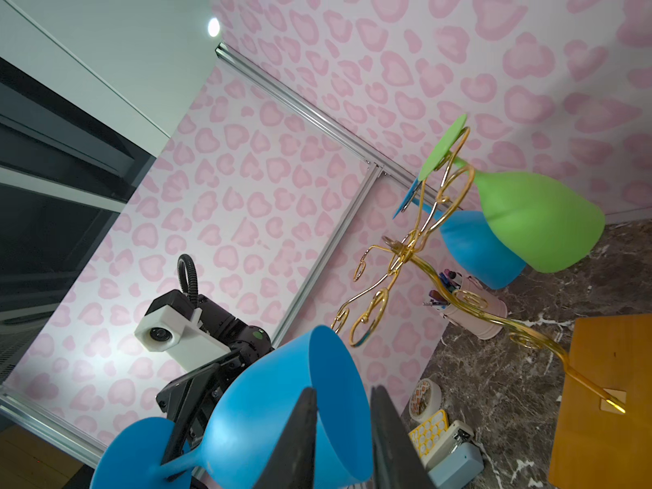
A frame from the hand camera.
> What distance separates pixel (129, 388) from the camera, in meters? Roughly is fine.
0.78
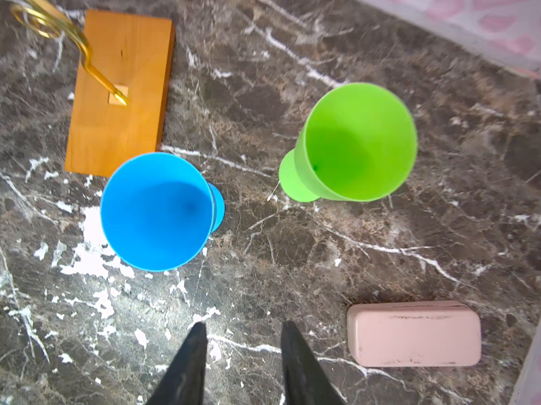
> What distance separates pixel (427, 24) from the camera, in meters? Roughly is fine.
0.38
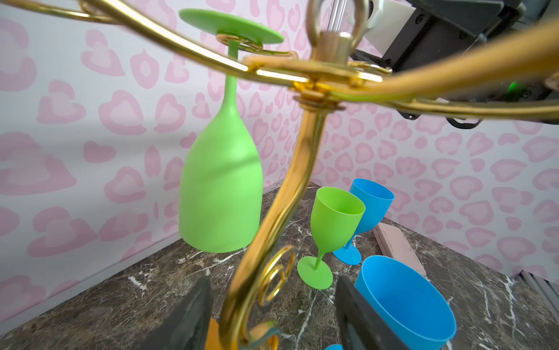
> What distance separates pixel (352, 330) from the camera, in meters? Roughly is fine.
0.08
